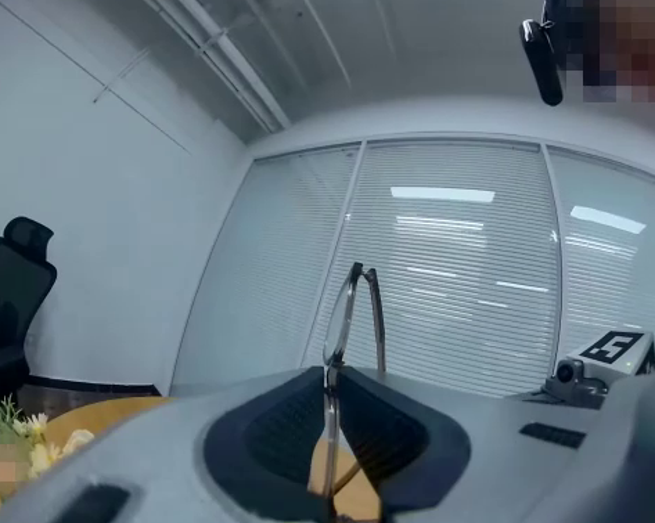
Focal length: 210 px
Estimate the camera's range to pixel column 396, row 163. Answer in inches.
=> Pixel column 396, row 163 sits about 45 inches away.
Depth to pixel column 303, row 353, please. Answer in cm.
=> Roughly 97 centimeters from the viewpoint.
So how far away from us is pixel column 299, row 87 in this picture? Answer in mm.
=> Depth: 2031 millimeters.
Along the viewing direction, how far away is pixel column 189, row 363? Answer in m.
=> It's roughly 1.30 meters from the lens.
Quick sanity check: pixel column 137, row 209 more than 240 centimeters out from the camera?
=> no
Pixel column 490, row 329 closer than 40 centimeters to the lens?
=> no
